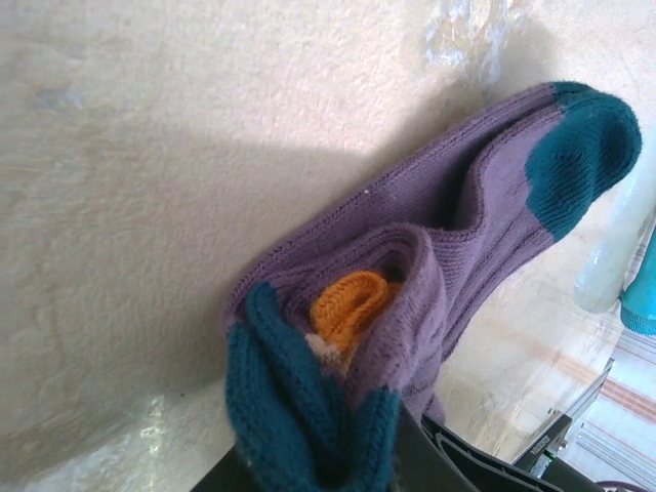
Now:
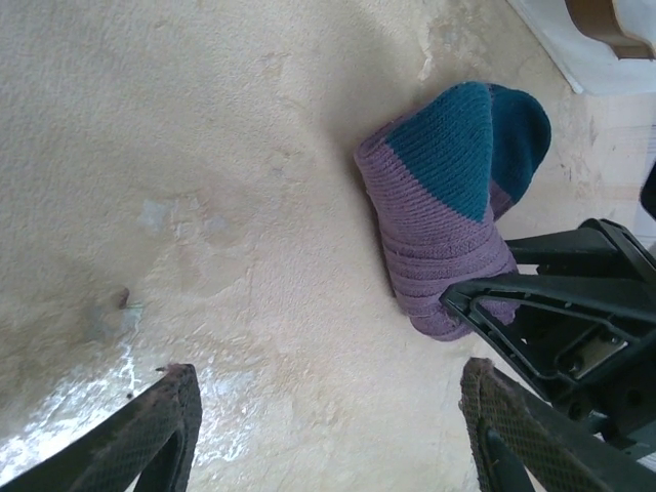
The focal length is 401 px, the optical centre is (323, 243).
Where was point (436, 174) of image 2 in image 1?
moved
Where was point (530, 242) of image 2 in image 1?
moved
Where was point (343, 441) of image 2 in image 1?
hidden
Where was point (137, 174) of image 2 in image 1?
out of view
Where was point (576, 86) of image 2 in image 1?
out of view
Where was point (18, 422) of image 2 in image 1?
out of view
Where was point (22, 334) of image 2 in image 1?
out of view
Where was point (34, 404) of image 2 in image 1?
out of view
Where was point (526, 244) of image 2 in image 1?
moved
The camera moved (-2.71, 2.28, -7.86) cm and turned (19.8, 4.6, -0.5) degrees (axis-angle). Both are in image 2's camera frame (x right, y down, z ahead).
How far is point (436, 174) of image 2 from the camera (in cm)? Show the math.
Same point in image 1: it moved, so can't triangulate
Depth by eye: about 13.9 cm
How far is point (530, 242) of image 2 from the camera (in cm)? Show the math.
Same point in image 1: it moved, so can't triangulate
Depth by eye: about 18.5 cm
